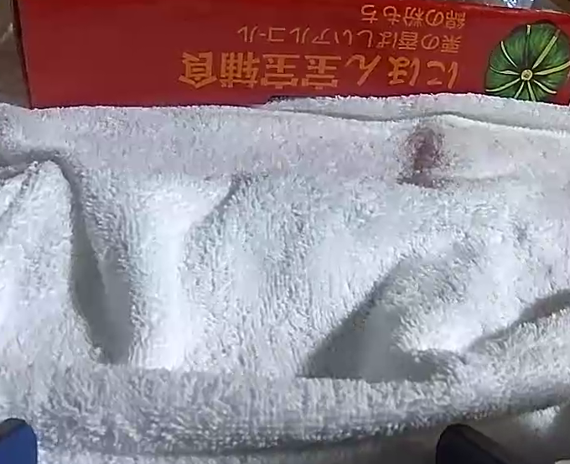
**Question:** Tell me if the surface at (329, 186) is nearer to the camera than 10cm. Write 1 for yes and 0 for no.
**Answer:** 0

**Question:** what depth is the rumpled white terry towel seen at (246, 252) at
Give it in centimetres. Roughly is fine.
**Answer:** In camera coordinates, the rumpled white terry towel seen at (246, 252) has a depth of 20cm.

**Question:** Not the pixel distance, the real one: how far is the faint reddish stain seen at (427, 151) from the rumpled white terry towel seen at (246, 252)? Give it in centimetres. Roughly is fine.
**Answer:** The rumpled white terry towel seen at (246, 252) lies at a distance from the faint reddish stain seen at (427, 151) of about 13cm.

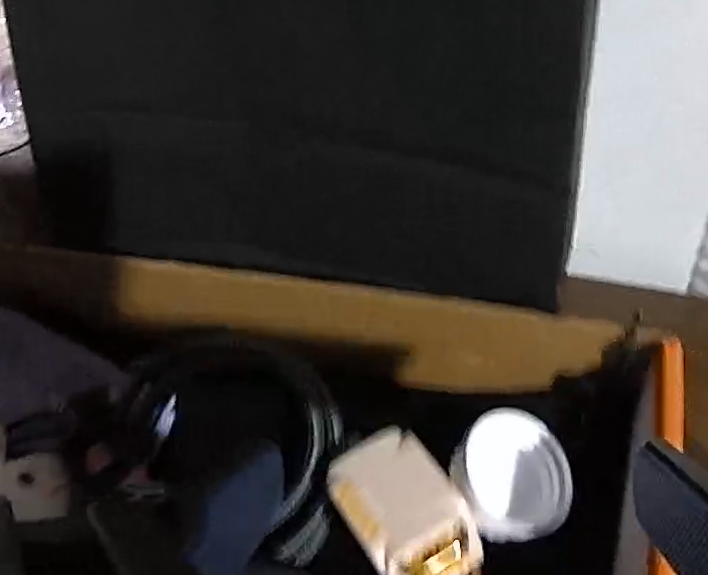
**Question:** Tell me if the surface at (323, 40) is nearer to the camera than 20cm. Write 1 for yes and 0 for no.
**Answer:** 0

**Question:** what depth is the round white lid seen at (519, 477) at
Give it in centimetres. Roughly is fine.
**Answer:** In camera coordinates, the round white lid seen at (519, 477) has a depth of 23cm.

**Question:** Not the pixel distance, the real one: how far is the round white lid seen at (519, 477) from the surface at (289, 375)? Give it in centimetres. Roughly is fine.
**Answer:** The surface at (289, 375) lies at a distance from the round white lid seen at (519, 477) of about 9cm.

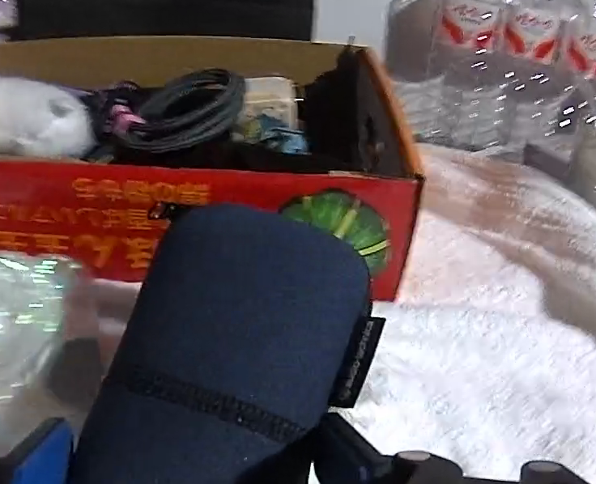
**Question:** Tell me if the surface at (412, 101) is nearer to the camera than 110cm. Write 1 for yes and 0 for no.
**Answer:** 1

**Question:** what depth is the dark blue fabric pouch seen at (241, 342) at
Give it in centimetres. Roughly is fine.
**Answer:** In camera coordinates, the dark blue fabric pouch seen at (241, 342) has a depth of 13cm.

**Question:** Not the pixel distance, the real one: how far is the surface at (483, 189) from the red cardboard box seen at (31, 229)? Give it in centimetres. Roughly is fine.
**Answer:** The red cardboard box seen at (31, 229) lies at a distance from the surface at (483, 189) of about 27cm.

